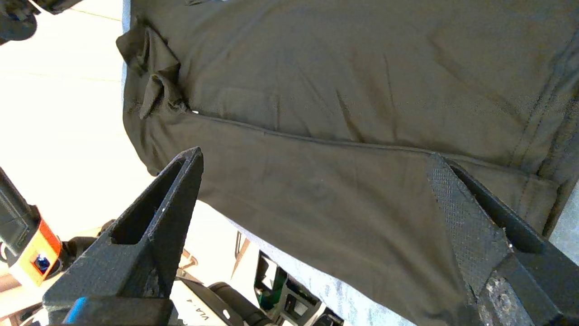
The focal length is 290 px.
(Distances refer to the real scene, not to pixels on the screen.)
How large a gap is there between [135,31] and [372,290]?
1.684ft

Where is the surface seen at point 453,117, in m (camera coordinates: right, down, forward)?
(0.130, -0.037, 0.240)

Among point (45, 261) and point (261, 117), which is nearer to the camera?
point (261, 117)

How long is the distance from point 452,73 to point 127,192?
144.4cm

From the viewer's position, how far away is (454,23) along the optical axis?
232mm

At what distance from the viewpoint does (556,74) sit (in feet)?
0.655

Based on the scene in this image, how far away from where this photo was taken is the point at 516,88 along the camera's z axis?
213 mm

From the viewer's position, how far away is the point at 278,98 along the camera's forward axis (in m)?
0.350

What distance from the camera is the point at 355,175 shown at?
0.293 m

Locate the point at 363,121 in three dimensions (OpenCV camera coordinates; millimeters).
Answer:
(67, -40, 287)

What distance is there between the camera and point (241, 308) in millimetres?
584

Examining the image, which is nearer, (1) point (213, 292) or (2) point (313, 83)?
(2) point (313, 83)

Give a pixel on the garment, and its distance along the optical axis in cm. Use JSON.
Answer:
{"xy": [339, 68], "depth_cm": 29.5}

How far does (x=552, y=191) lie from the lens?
0.657ft

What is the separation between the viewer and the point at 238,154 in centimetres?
40.0

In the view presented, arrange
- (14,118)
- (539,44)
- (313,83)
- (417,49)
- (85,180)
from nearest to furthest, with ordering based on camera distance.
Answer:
(539,44), (417,49), (313,83), (14,118), (85,180)

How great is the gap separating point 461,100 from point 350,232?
0.159m

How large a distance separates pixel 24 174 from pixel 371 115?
4.226 ft
